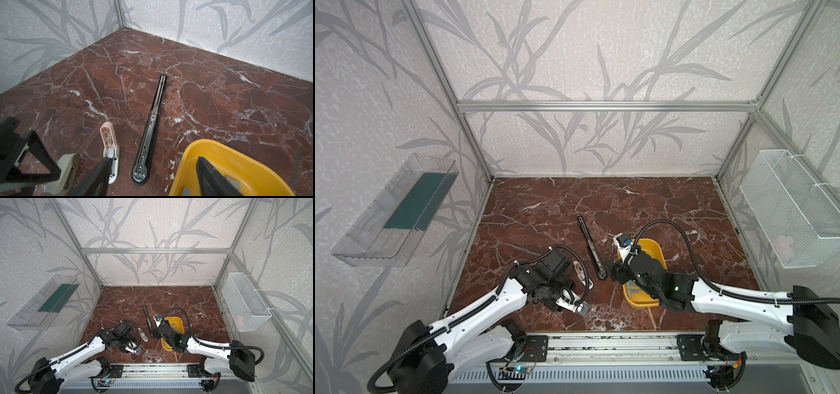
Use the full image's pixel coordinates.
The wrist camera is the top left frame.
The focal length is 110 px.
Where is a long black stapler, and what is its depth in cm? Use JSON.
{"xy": [149, 135], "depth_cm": 25.1}
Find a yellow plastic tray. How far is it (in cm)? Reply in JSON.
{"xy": [219, 145], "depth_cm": 19.9}
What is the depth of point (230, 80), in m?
0.384
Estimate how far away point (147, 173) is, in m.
0.221
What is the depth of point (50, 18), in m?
0.451
